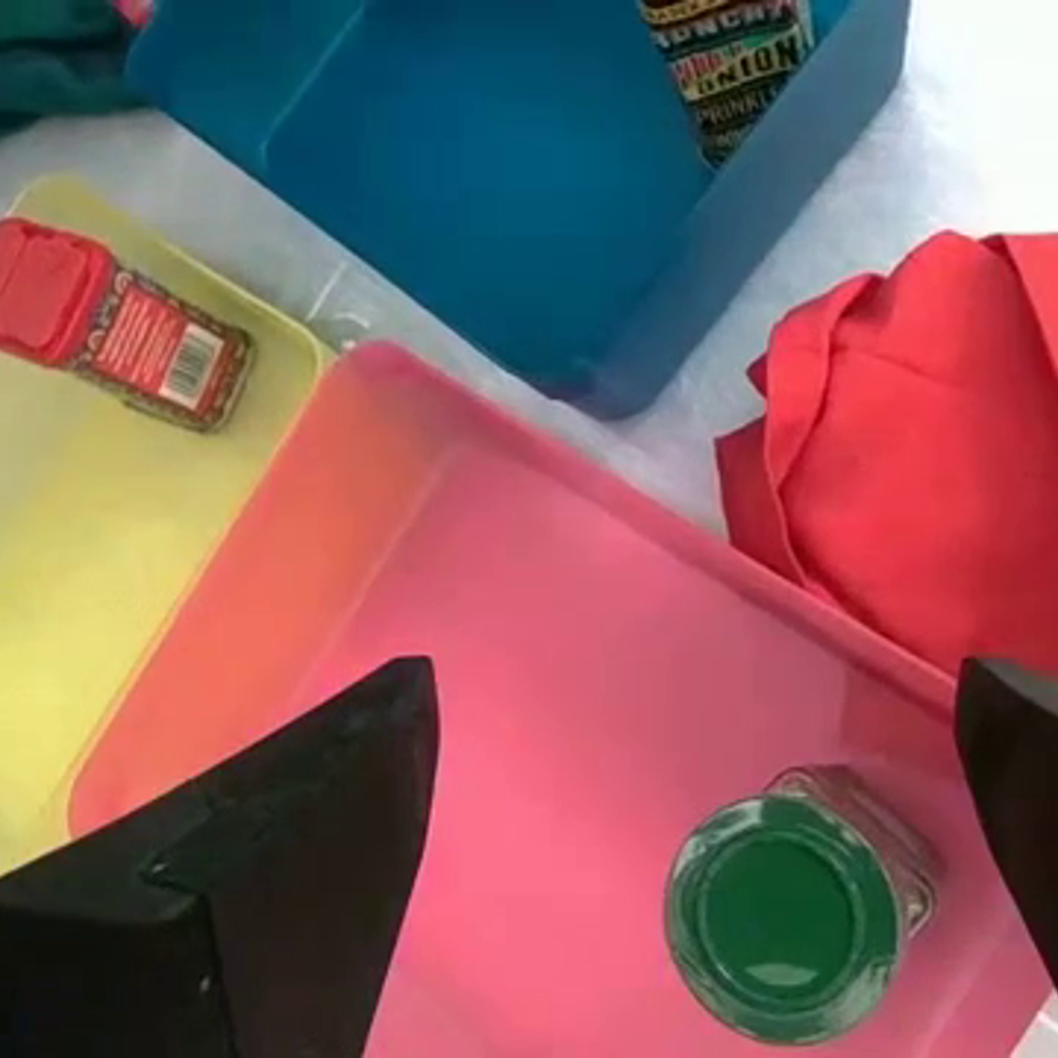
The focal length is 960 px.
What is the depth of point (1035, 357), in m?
0.26
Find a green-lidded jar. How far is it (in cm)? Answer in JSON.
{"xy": [792, 912], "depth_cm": 17.6}
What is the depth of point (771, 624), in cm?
30.1
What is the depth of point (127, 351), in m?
0.35
